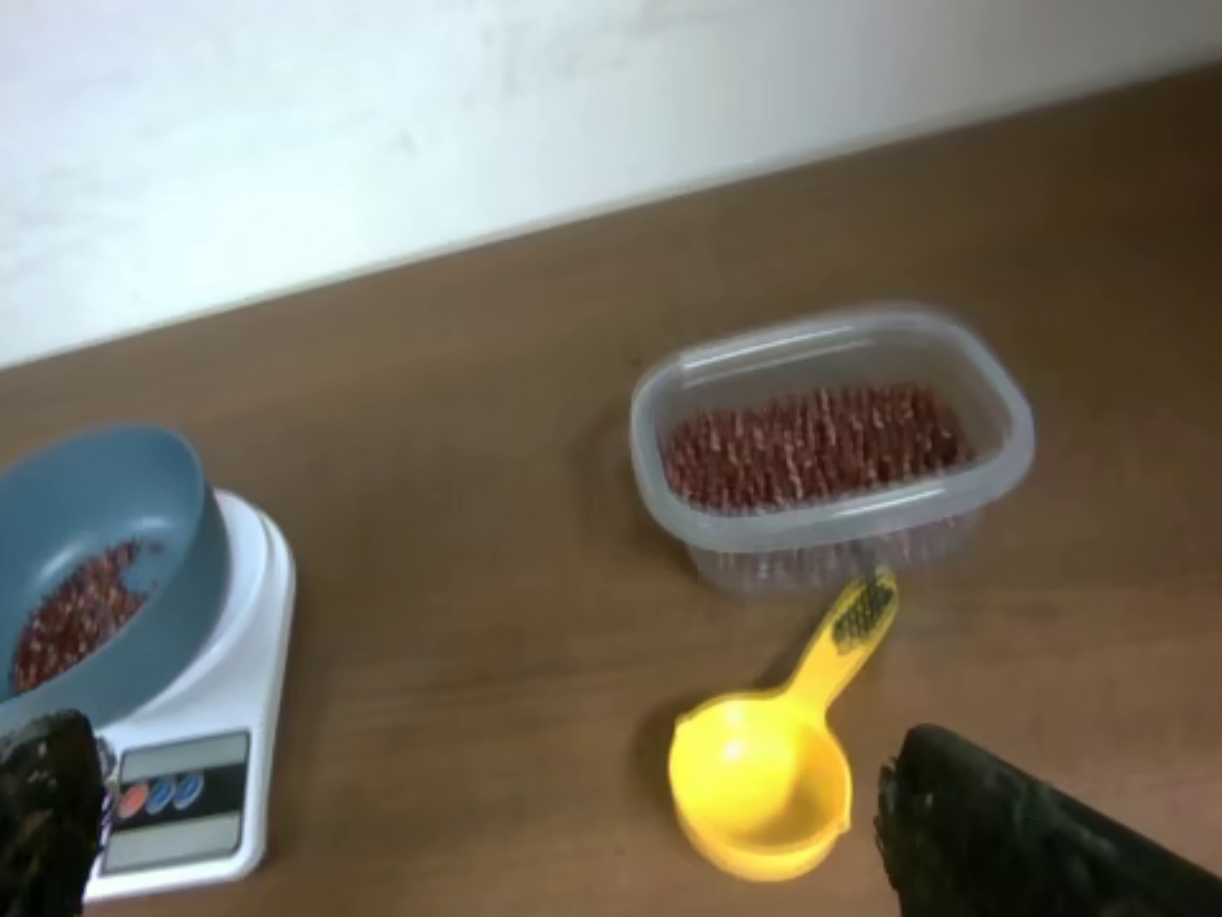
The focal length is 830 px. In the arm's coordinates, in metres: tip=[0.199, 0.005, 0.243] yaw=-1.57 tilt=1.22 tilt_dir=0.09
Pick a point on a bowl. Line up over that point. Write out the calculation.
Bowl: at (110, 487)
Where the gripper would land: below the picture
Gap right in the picture ≈ -0.278 m
Gap up in the picture ≈ 0.271 m
Picture right, in the arm's axes = (cos(yaw), sin(yaw)) = (cos(-1.57), sin(-1.57)) = (0.001, -1.000)
Picture up, in the arm's axes = (-sin(yaw), cos(yaw)) = (1.000, 0.001)
Move = gap right × picture right + gap up × picture up = -0.278 × (0.001, -1.000) + 0.271 × (1.000, 0.001) = (0.271, 0.278) m
New position = tip + move = (0.199, 0.005) + (0.271, 0.278) = (0.470, 0.283) m
Distance to move = √(0.271² + 0.278²) = 0.388 m
Lined up before the move (within 0.02 m)? 0.388 ≥ 0.02, so no
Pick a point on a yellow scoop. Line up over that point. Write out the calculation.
Yellow scoop: at (754, 760)
Where the gripper would land: below the picture
Gap right in the picture ≈ 0.039 m
Gap up in the picture ≈ 0.101 m
Picture right, in the arm's axes = (cos(yaw), sin(yaw)) = (cos(-1.57), sin(-1.57)) = (0.001, -1.000)
Picture up, in the arm's axes = (-sin(yaw), cos(yaw)) = (1.000, 0.001)
Move = gap right × picture right + gap up × picture up = 0.039 × (0.001, -1.000) + 0.101 × (1.000, 0.001) = (0.101, -0.039) m
New position = tip + move = (0.199, 0.005) + (0.101, -0.039) = (0.300, -0.034) m
Distance to move = √(0.101² + (-0.039)²) = 0.108 m
Lined up before the move (within 0.02 m)? 0.108 ≥ 0.02, so no
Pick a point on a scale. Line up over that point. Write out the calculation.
Scale: at (189, 747)
Where the gripper would land: below the picture
Gap right in the picture ≈ -0.214 m
Gap up in the picture ≈ 0.132 m
Picture right, in the arm's axes = (cos(yaw), sin(yaw)) = (cos(-1.57), sin(-1.57)) = (0.001, -1.000)
Picture up, in the arm's axes = (-sin(yaw), cos(yaw)) = (1.000, 0.001)
Move = gap right × picture right + gap up × picture up = -0.214 × (0.001, -1.000) + 0.132 × (1.000, 0.001) = (0.132, 0.214) m
New position = tip + move = (0.199, 0.005) + (0.132, 0.214) = (0.331, 0.219) m
Distance to move = √(0.132² + 0.214²) = 0.251 m
Lined up before the move (within 0.02 m)? 0.251 ≥ 0.02, so no
